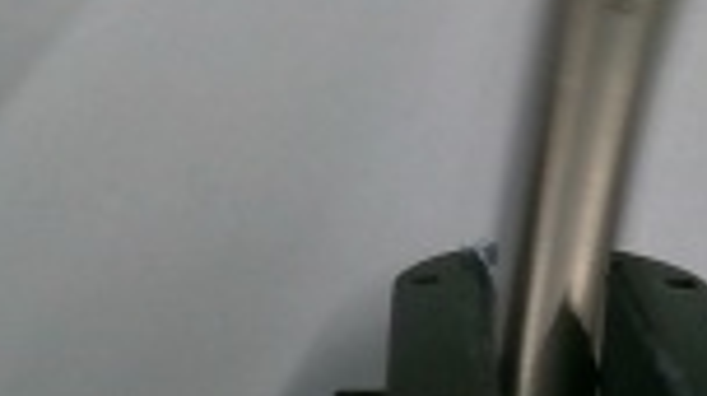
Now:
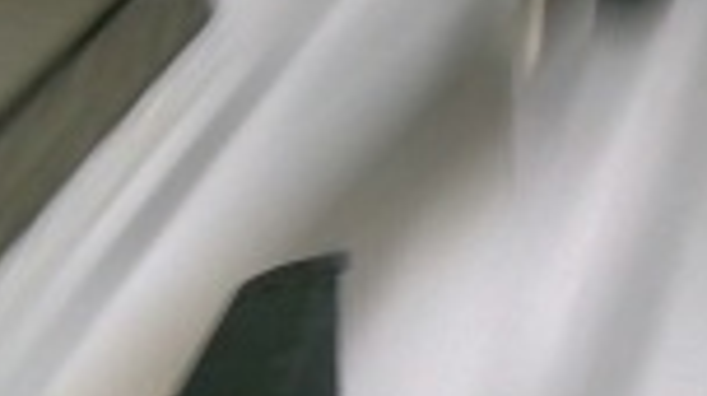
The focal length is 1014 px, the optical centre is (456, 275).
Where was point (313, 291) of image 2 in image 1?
on the gripper
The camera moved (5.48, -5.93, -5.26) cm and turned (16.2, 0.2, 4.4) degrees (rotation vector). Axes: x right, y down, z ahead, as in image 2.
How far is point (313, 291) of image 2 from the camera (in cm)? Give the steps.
Match in image 1: it moves with the camera, so can't triangulate
Depth by eye ~ 9.7 cm
